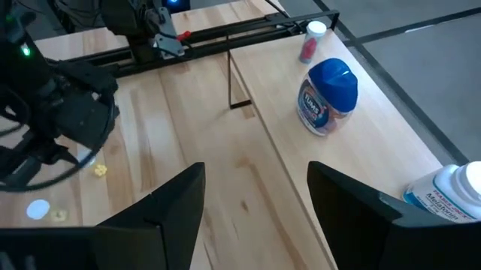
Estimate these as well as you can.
**What lateral correction lines the TCP up with the blue round-bodied bottle located at column 325, row 95?**
right 3.3 in

**In the approach direction, what's the distance between the fingertips and the blue round-bodied bottle located at column 325, row 95?**
~6.8 in

